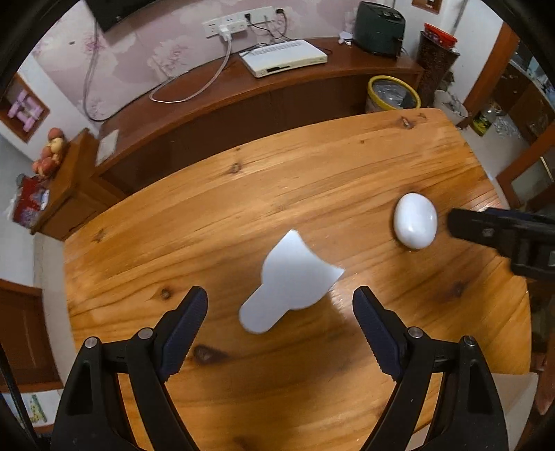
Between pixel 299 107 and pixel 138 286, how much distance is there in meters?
0.892

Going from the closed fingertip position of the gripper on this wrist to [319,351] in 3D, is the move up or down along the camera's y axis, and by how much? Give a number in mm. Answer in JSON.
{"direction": "down", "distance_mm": 64}

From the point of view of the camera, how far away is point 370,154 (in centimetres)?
20.5

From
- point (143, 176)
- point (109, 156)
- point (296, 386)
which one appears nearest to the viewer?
point (296, 386)

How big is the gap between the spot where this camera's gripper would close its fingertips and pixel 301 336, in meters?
0.062

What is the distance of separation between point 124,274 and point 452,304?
0.346 metres

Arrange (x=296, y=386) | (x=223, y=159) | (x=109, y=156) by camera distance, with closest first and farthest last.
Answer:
(x=296, y=386)
(x=223, y=159)
(x=109, y=156)

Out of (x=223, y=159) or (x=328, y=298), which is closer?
(x=328, y=298)

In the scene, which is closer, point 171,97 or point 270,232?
point 270,232

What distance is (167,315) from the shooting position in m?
0.081

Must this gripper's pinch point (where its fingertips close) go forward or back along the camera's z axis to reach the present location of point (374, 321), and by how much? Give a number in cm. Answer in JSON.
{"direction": "back", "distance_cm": 4.8}

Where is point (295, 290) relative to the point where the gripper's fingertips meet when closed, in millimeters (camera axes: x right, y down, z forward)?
(13, 8, 22)

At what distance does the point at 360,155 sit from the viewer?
20.5cm

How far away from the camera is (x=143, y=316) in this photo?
0.173 m

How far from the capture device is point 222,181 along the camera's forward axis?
20.7 cm

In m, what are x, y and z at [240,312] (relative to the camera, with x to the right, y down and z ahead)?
(-0.029, 0.061, 0.155)

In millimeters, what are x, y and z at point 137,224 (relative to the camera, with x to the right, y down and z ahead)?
(-158, -9, 203)

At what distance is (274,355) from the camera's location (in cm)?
15.7

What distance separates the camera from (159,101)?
0.693m

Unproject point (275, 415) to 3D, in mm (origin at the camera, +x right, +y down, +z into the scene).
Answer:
(-2, 163, 138)

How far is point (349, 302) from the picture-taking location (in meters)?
0.165

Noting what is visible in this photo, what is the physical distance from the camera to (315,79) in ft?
2.194

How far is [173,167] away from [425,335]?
1.038m

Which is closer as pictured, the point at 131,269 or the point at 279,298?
the point at 279,298

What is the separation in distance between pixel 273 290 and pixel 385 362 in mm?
101

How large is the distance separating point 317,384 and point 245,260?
128 mm

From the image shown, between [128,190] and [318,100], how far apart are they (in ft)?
3.284
